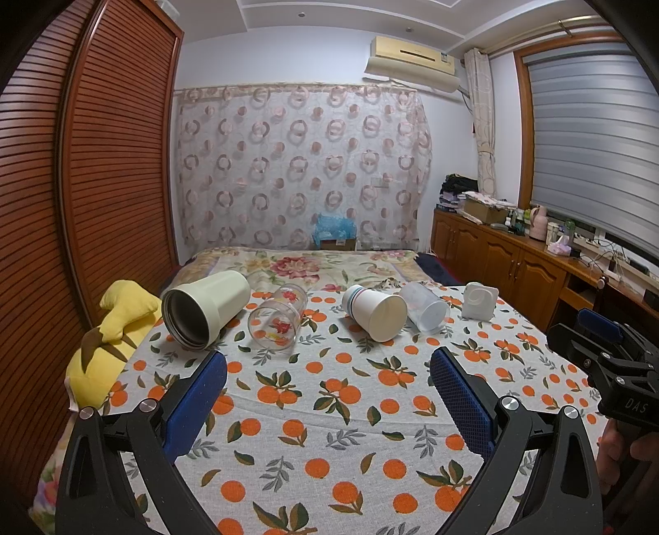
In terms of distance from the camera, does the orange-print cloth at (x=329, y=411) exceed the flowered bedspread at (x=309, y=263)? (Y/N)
N
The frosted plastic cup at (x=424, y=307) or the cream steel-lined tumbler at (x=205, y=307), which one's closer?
The cream steel-lined tumbler is nearer the lens.
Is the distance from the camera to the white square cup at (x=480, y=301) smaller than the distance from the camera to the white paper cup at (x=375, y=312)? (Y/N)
N
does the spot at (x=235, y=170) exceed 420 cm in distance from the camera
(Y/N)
N
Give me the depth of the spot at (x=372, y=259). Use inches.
It's roughly 59.1 in from the lens.
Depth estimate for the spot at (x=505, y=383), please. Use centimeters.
Roughly 25.2 cm.
